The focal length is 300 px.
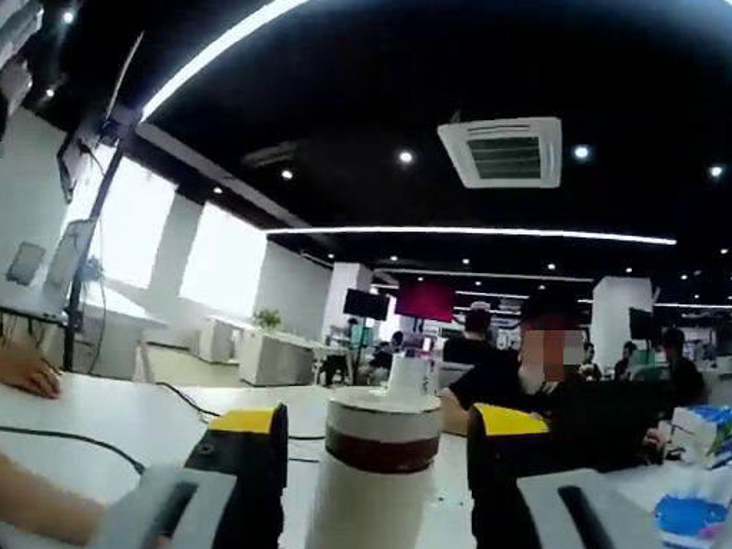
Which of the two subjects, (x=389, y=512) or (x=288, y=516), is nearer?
(x=389, y=512)

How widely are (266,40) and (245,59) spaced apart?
334 mm

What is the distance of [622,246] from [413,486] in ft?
17.822

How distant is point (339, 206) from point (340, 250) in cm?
159.3

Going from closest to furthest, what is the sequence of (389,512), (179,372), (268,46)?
(389,512)
(268,46)
(179,372)

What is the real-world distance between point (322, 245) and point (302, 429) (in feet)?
18.510

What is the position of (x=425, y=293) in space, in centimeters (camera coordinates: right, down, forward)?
(67.0, 21.8, 336.3)

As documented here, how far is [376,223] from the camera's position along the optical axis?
5073 millimetres

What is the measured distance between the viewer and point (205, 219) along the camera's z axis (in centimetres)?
479.1

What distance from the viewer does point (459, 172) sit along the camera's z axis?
2708 millimetres

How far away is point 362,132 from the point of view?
2.878 m

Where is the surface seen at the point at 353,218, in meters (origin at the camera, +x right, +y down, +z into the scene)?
(-0.205, -0.954, 5.037)

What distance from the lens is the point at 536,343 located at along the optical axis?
33.62 inches

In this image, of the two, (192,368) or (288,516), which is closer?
(288,516)

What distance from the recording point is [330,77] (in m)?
2.201

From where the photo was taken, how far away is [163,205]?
402.2 centimetres

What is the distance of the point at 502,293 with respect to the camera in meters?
5.476

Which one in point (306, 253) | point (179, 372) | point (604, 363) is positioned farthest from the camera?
point (306, 253)

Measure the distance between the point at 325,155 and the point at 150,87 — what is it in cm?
231.7

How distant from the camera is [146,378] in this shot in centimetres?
163.2

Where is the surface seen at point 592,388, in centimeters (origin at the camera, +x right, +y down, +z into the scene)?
(40.3, 20.5, 39.8)

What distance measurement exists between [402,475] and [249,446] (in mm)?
75

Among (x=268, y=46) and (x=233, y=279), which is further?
(x=233, y=279)
